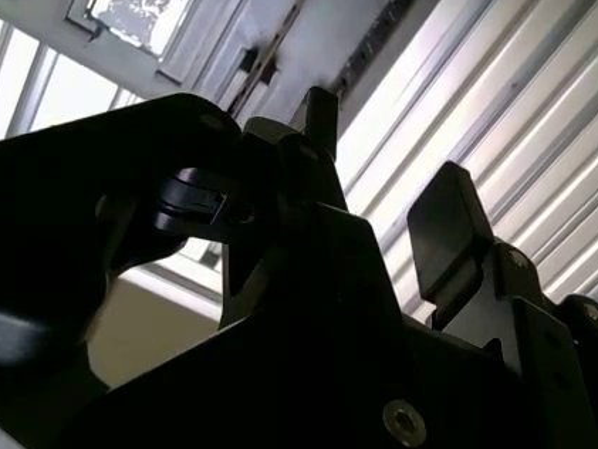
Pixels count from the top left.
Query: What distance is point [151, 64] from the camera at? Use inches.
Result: ~10.2 in.
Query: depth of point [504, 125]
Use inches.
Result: ~10.6 in.
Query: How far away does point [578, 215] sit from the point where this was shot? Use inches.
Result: ~11.6 in.
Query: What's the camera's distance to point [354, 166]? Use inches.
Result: ~11.4 in.
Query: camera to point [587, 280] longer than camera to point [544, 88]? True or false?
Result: True.
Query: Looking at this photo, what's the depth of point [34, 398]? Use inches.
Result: ~2.6 in.
